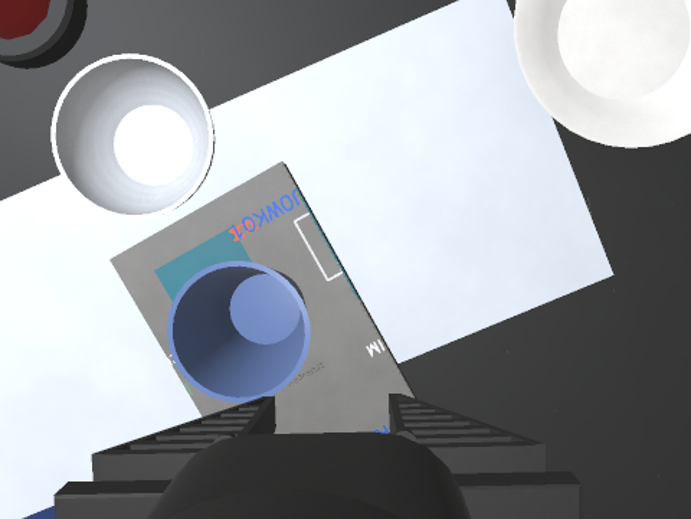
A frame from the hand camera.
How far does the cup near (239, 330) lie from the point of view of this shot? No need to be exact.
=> Approximately 0.37 metres
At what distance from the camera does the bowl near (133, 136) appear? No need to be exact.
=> Approximately 0.38 metres
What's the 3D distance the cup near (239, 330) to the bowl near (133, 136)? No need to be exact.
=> Approximately 0.16 metres
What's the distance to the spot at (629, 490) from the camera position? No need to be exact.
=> Approximately 0.39 metres
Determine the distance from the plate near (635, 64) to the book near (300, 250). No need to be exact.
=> Approximately 0.27 metres
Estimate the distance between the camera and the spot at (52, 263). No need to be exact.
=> Approximately 0.39 metres
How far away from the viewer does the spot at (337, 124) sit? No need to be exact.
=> Approximately 0.38 metres
